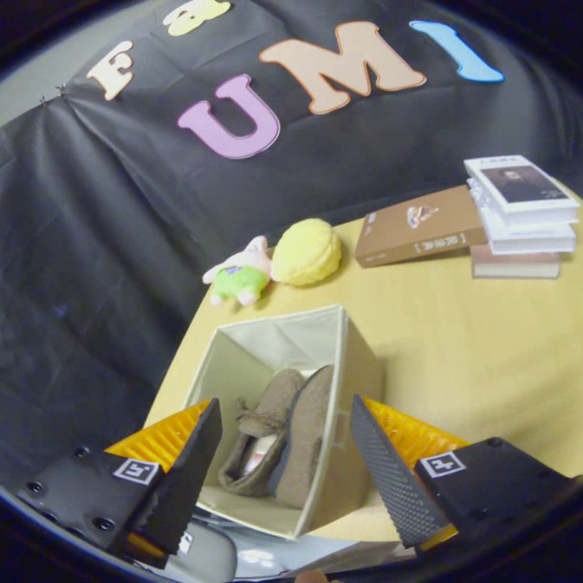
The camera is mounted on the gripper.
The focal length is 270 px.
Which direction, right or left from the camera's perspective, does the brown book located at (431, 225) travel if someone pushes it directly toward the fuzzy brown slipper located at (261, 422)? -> left
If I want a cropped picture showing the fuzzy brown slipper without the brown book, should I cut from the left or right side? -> right
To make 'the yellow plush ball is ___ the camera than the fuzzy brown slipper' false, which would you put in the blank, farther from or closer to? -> closer to
